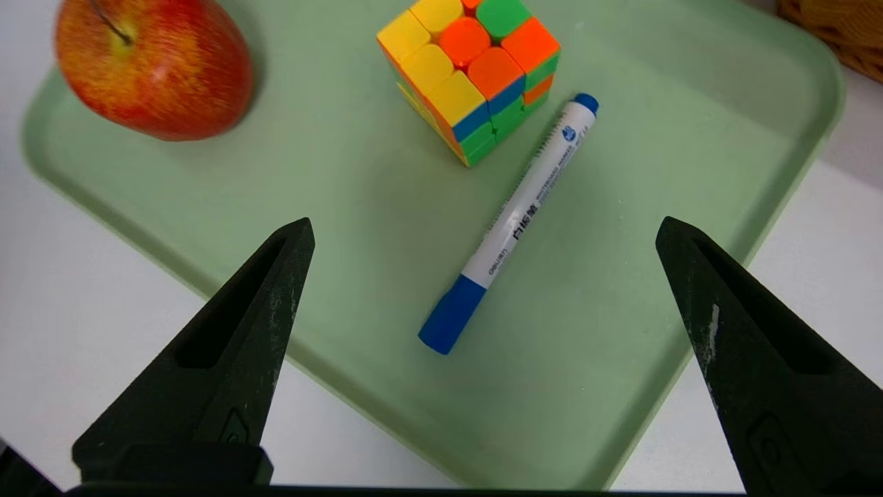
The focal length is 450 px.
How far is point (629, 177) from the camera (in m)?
0.22
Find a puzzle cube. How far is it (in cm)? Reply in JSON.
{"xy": [470, 50], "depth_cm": 18.3}
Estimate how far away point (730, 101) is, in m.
0.22
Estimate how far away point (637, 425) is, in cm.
20.8
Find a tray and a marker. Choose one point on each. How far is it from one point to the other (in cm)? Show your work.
Tray: at (522, 411), depth ≈ 22.1 cm
Marker: at (455, 308), depth ≈ 21.7 cm
Difference in the image plane ≈ 6.2 cm
Depth difference = 22.1 - 21.7 = 0.4 cm
Total distance = √(difference in the image plane² + depth difference²) = √(6.2² + 0.4²) = 6.2 cm
